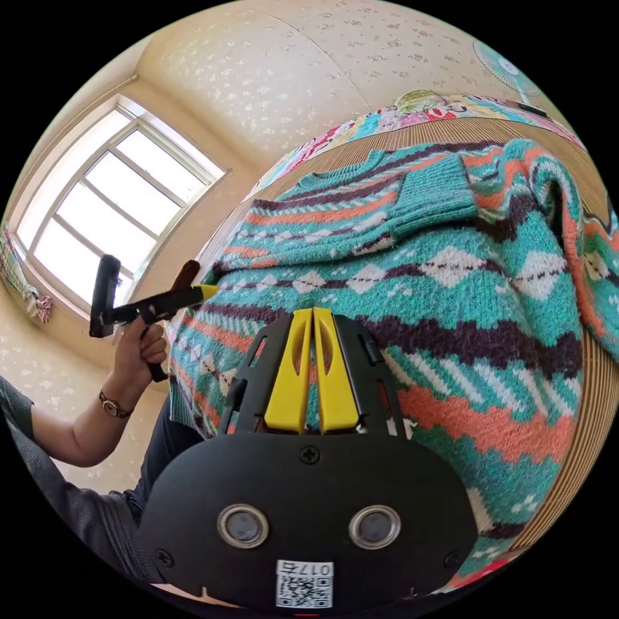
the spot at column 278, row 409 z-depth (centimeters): 6.4
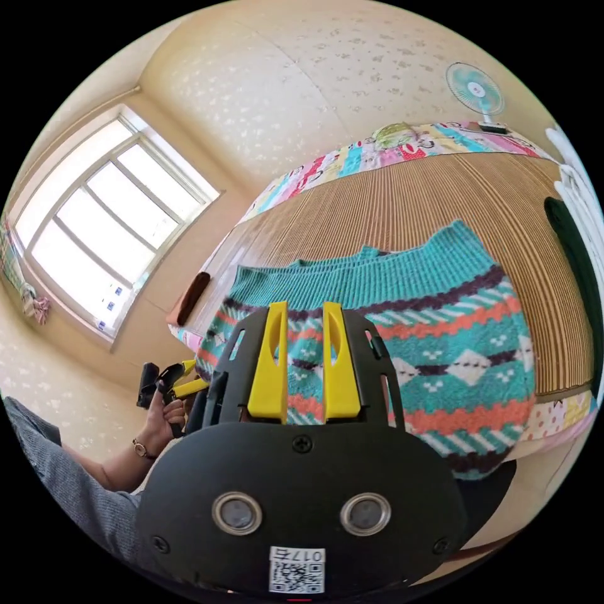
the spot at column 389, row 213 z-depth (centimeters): 40.5
